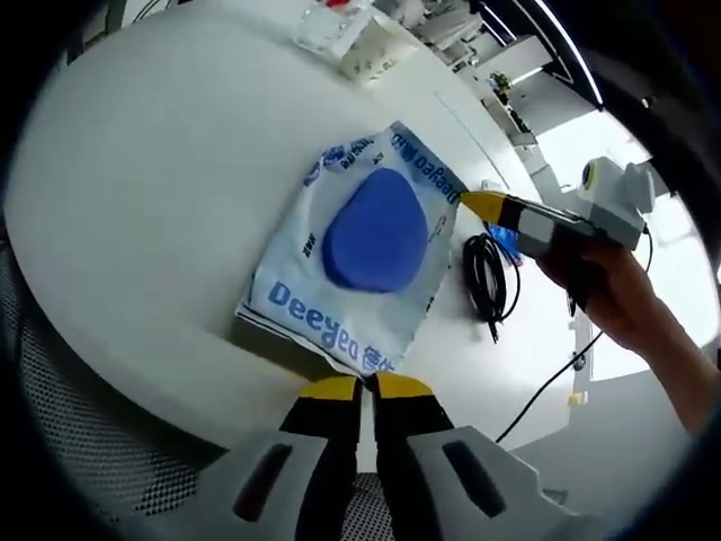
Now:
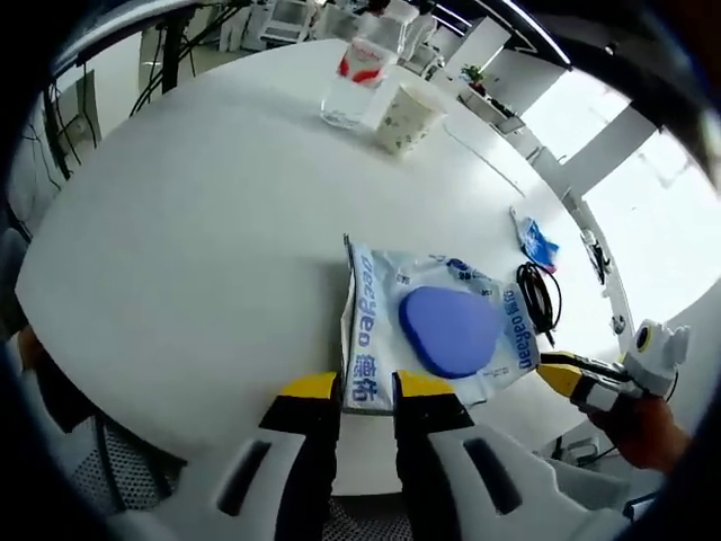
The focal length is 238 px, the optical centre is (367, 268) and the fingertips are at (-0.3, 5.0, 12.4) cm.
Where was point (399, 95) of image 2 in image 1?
[369, 24]
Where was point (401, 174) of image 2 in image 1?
[357, 99]
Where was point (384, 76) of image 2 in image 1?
[359, 6]
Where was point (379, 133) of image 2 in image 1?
[343, 60]
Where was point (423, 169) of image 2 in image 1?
[382, 101]
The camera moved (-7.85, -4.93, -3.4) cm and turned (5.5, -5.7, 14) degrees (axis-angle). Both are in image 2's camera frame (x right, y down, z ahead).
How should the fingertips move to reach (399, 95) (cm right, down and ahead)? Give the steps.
Match in image 1: (369, 24)
Lens distortion: too large to triangulate
Depth ≈ 20.9 cm
Right of the camera ≈ 3.5 cm
Down from the camera ≈ -19.1 cm
From the fingertips = (right, down, depth) - fingertips = (3.5, -19.1, 20.9) - (-0.3, 5.0, 12.4) = (3.8, -24.1, 8.5) cm
Is that point where the fingertips would close? no
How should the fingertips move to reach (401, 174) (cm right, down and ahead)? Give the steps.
Match in image 1: (357, 99)
Lens distortion: too large to triangulate
Depth ≈ 25.7 cm
Right of the camera ≈ 3.9 cm
Down from the camera ≈ -10.9 cm
From the fingertips = (right, down, depth) - fingertips = (3.9, -10.9, 25.7) - (-0.3, 5.0, 12.4) = (4.2, -15.9, 13.3) cm
Is that point where the fingertips would close? no
